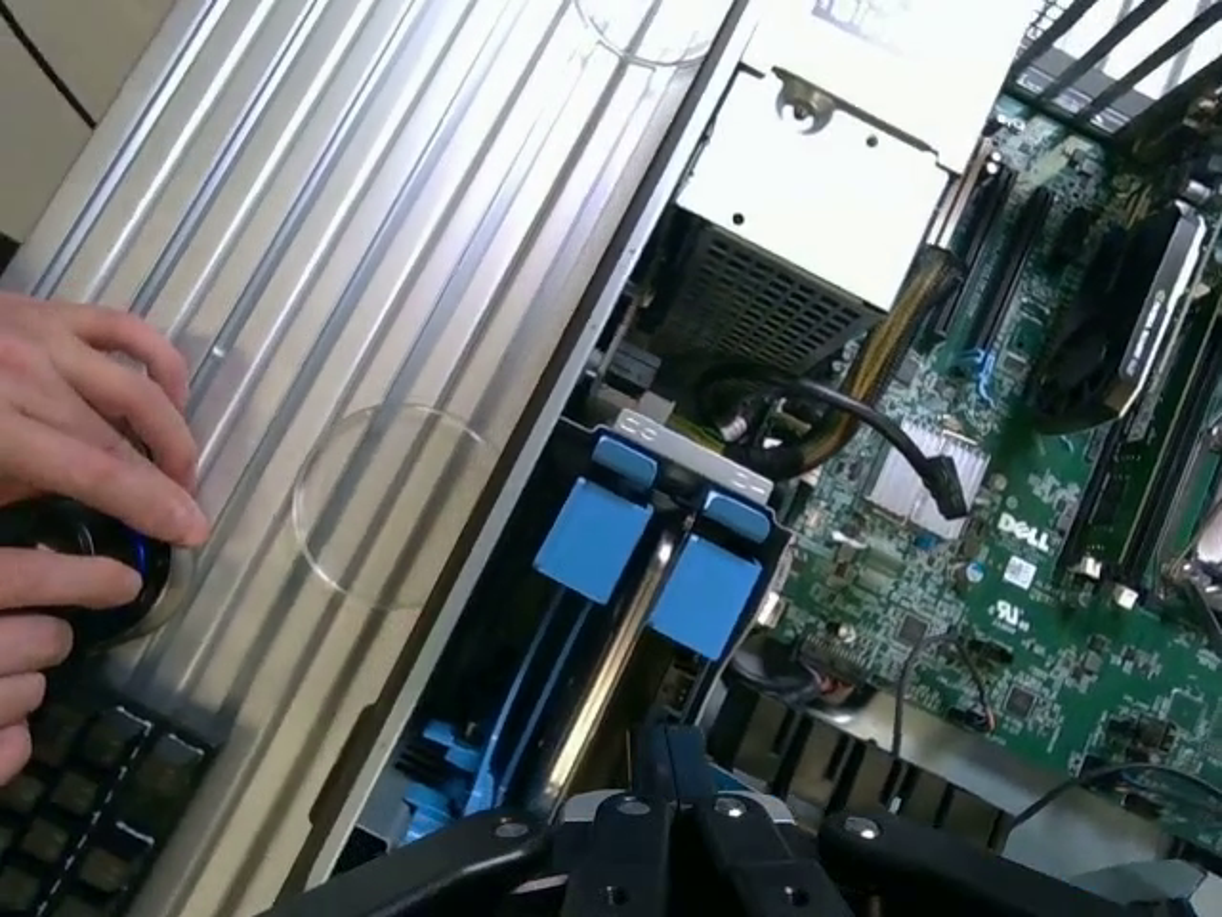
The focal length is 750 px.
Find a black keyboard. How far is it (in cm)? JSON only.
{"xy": [96, 807], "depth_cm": 29.5}
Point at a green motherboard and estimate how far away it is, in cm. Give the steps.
Position in the image: (1100, 677)
Opposite edges: (998, 741), (1037, 118)
Span in the image = √((1037 − 998)² + (741 − 118)²) = 624 px
Physical span ≈ 30.3 cm
Depth = focal length × physical span ÷ span in the image = 750 × 30.3 ÷ 624 = 36.4 cm
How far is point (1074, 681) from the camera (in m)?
0.343
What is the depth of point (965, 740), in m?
0.353
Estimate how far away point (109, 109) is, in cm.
35.6
